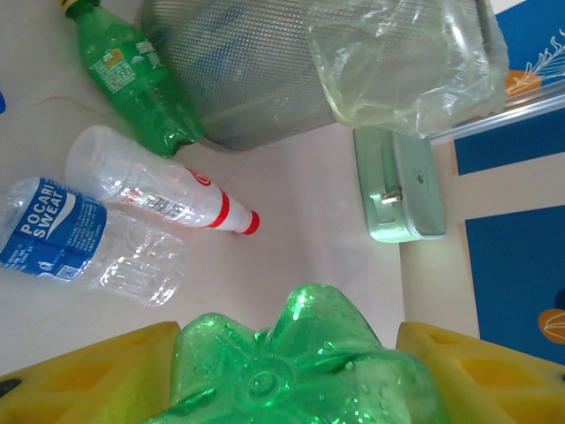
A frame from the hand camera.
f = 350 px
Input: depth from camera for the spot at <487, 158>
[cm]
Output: ~79.4 cm
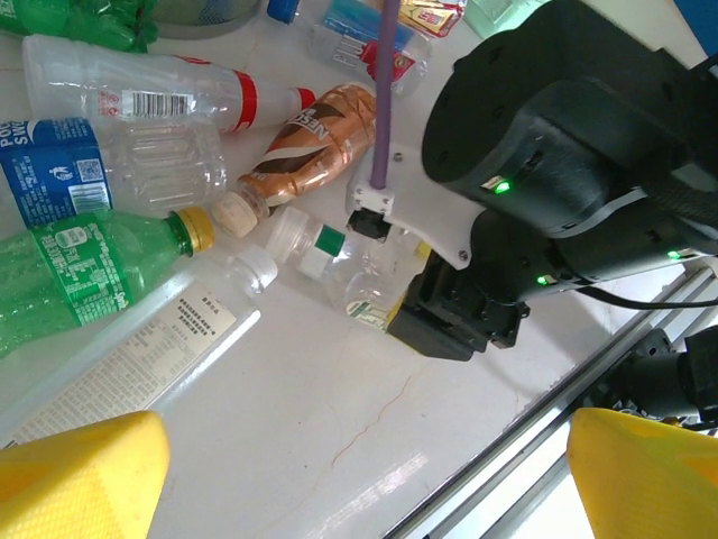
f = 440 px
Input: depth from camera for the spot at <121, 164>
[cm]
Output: ~25.6 cm
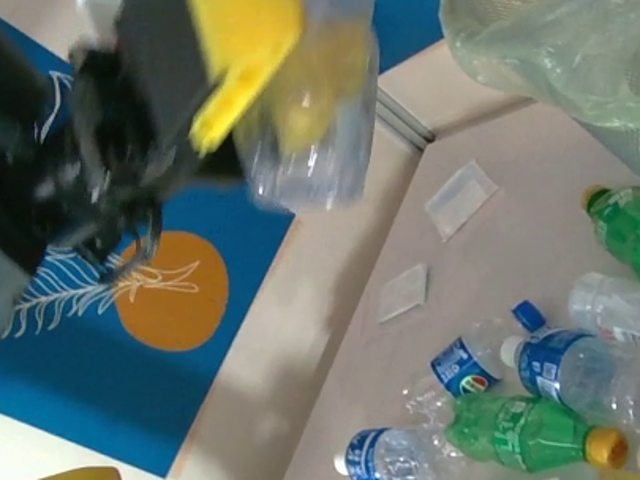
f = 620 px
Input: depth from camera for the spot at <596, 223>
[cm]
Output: ~53.4 cm
